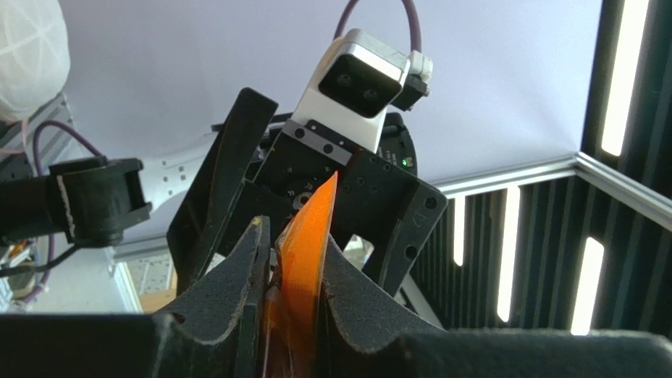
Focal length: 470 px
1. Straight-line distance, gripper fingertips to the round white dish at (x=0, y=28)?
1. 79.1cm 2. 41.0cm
2
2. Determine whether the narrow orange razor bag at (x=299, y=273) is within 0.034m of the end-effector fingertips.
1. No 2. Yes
1
